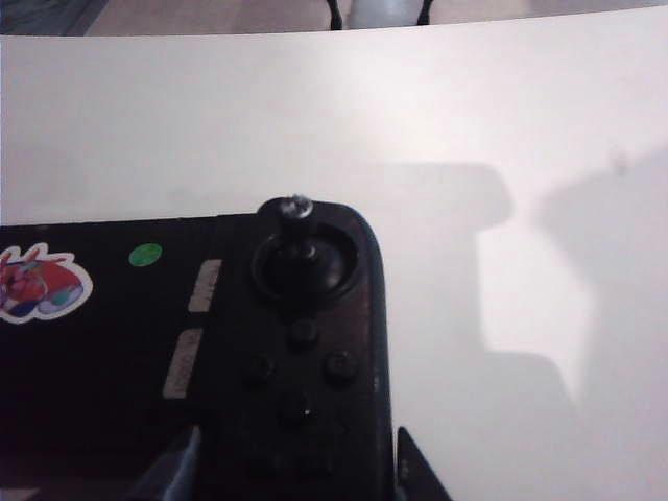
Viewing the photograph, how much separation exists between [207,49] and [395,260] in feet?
0.58

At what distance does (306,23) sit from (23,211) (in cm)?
168.0

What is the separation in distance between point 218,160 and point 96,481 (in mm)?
139

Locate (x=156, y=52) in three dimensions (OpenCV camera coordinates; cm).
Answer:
(-10.4, -11.1, 27.1)

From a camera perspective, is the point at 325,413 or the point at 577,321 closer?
the point at 325,413

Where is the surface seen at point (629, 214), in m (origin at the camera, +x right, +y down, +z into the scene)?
(0.111, -0.013, 0.182)

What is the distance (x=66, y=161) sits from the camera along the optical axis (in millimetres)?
222

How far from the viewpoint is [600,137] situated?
0.684ft

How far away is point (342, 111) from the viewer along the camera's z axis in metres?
0.23

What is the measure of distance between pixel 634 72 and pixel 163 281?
0.24 meters

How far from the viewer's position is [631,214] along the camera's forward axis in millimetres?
182

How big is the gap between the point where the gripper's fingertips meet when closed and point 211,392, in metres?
0.02

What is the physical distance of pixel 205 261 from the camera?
146 mm

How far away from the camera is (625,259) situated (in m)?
0.17

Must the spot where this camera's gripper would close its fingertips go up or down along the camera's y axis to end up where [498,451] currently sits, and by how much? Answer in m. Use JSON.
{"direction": "down", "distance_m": 0.020}

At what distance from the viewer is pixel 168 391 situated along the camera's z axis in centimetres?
11.8

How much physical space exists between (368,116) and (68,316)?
6.04 inches

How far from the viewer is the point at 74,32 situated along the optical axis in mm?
1748

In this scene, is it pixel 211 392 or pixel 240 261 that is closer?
pixel 211 392

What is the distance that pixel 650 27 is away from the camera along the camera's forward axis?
10.00 inches

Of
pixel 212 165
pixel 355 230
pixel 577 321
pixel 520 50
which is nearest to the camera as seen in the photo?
pixel 355 230

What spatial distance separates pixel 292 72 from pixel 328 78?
0.02 m

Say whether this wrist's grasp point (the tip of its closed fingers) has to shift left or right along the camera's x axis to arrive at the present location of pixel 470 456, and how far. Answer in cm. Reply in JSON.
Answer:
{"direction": "right", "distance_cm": 4.6}

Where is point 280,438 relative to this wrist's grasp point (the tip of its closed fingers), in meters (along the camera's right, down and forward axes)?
(-0.003, 0.002, 0.002)

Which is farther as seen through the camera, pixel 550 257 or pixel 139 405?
pixel 550 257

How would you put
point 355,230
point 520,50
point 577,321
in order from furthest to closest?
point 520,50, point 577,321, point 355,230

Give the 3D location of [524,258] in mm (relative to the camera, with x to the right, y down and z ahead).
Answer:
(67, 3, 174)
